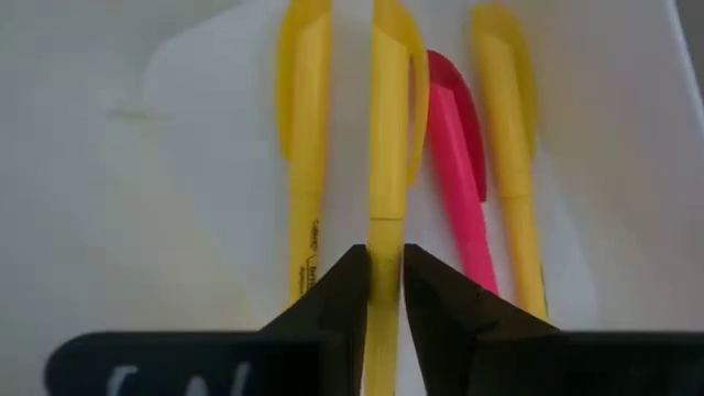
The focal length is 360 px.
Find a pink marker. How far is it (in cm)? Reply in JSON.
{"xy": [453, 121], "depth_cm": 11.1}
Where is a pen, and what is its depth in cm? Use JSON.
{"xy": [304, 34], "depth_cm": 10.4}
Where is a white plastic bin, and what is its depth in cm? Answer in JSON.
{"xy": [143, 166], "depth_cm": 11.6}
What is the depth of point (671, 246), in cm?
12.7
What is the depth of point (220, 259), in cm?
12.3
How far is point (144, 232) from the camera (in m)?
0.120
